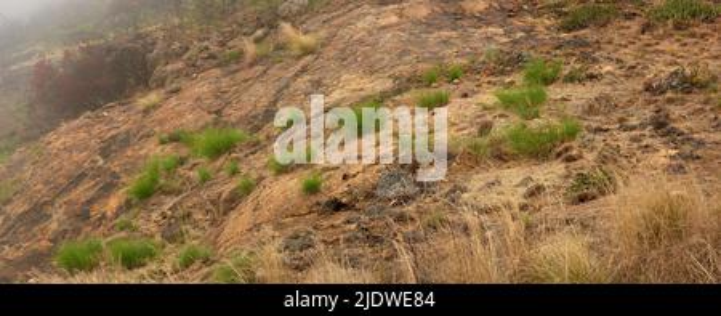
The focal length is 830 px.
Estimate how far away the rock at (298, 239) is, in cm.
594.9
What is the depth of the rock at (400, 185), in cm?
678.9
